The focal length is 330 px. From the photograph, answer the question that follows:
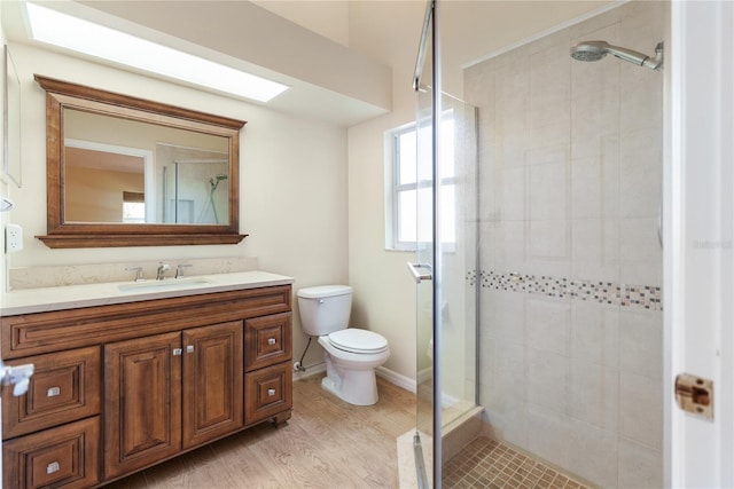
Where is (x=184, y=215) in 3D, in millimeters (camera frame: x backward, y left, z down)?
(-2070, 1152, -181)

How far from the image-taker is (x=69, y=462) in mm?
1287

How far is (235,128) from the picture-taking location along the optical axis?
2.24m

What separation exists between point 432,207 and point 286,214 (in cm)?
134

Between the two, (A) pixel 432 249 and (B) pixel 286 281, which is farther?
(B) pixel 286 281

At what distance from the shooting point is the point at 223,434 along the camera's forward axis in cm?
169

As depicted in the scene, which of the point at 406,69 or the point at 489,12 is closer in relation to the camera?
the point at 489,12

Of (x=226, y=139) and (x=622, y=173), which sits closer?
(x=622, y=173)

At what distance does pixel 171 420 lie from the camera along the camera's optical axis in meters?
1.53

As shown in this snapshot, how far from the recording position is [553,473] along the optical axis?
59.1 inches

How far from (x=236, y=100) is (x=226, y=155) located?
398 mm

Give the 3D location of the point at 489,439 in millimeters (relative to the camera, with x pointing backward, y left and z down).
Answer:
(-1685, -626, 999)

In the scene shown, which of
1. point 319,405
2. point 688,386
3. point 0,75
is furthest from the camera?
point 319,405

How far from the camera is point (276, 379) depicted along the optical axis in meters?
1.91

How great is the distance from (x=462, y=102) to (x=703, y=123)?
5.29 ft

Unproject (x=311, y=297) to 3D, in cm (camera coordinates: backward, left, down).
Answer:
(-240, 41, 38)

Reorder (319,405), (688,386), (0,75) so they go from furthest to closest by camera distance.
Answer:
(319,405)
(0,75)
(688,386)

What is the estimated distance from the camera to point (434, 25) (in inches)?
65.4

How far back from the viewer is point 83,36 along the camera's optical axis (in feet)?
5.22

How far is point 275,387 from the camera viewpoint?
6.23 ft

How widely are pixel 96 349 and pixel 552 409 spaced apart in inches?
80.0

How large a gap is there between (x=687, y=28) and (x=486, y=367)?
170 cm

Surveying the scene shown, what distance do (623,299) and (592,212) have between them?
1.25 ft
